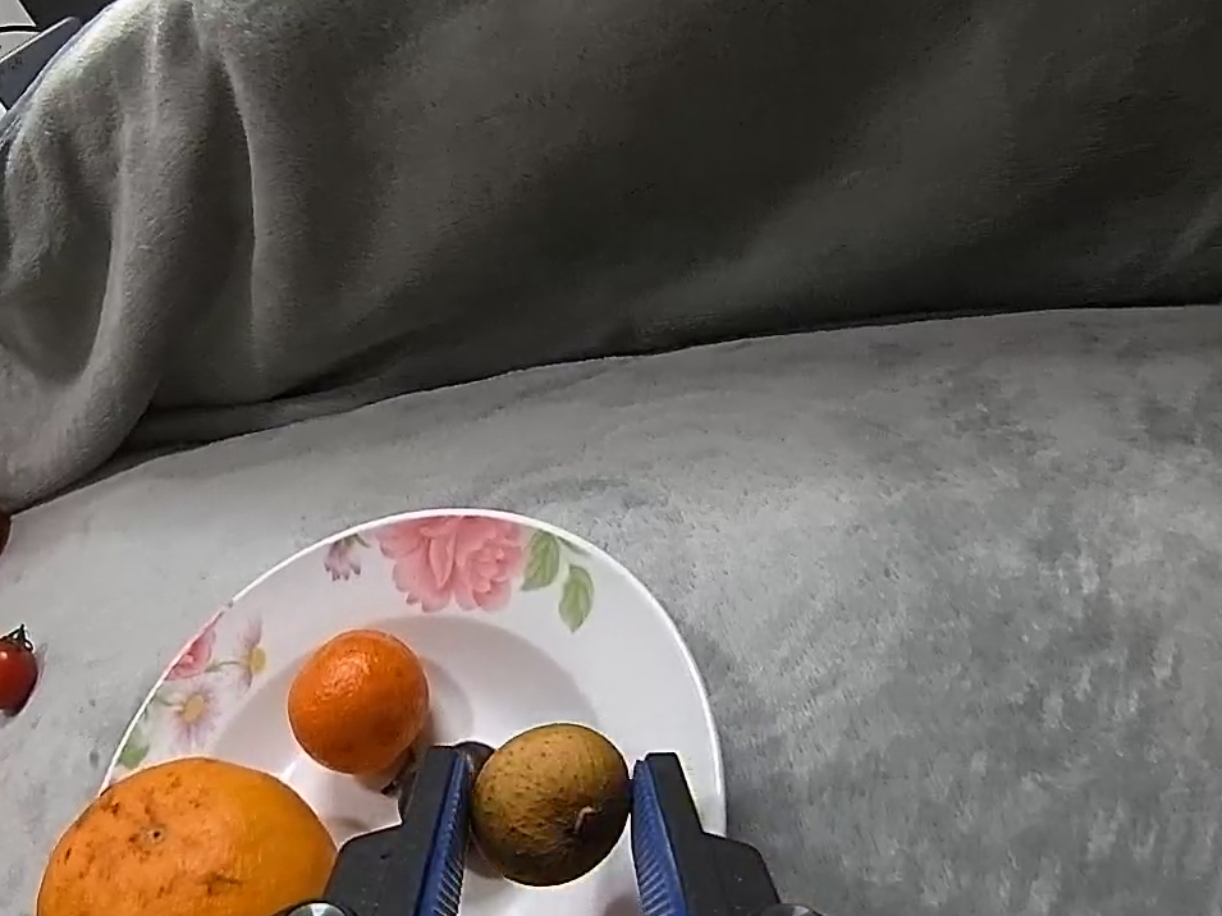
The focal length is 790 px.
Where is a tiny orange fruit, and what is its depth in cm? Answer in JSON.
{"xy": [358, 694], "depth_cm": 18.2}
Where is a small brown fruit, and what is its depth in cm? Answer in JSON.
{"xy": [550, 797], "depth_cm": 11.5}
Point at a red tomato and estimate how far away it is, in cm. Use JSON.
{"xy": [4, 676], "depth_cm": 29.9}
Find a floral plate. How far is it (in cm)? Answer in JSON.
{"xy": [522, 624], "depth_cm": 19.3}
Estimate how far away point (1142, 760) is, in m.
0.127
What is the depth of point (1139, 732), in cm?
13.1
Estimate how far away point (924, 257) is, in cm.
21.3
